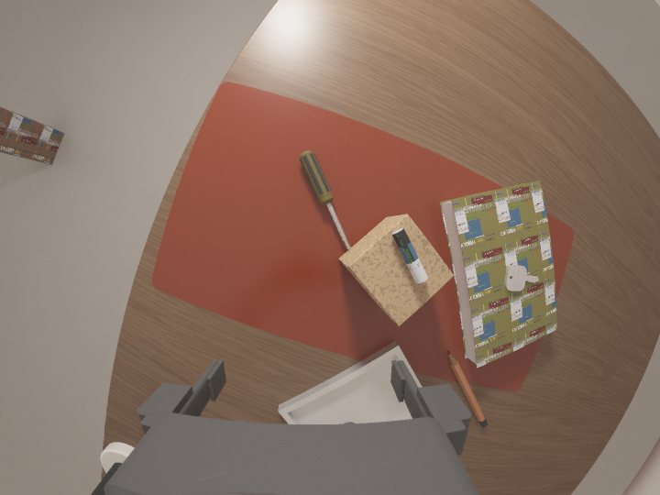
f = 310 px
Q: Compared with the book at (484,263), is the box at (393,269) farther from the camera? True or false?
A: False
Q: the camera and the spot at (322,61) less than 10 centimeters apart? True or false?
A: False
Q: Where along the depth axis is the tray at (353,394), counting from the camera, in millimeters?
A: 305 millimeters
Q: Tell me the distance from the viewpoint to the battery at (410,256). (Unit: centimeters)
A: 22.5 centimeters
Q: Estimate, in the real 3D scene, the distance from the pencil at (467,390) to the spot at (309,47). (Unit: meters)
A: 0.429 meters
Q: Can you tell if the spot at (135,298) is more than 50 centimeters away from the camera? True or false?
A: False
